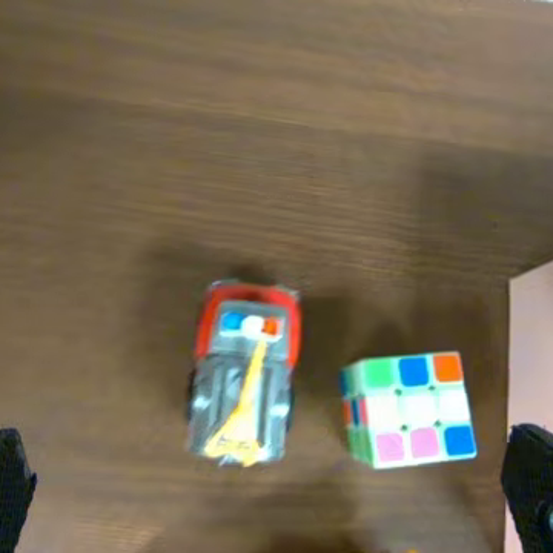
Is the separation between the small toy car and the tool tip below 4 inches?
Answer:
No
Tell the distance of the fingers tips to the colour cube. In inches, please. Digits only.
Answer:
7.4
